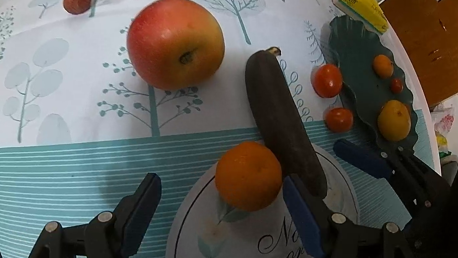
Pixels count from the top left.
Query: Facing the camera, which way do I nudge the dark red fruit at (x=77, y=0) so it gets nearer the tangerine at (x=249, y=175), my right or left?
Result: left
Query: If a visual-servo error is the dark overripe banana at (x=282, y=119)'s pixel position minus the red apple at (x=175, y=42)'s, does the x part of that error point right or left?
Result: right
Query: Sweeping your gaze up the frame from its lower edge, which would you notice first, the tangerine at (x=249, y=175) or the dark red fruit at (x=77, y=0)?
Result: the tangerine
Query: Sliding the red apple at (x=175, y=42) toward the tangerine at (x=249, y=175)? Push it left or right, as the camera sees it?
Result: right
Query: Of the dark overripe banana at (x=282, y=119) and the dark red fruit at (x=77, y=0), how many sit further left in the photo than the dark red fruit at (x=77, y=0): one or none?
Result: none
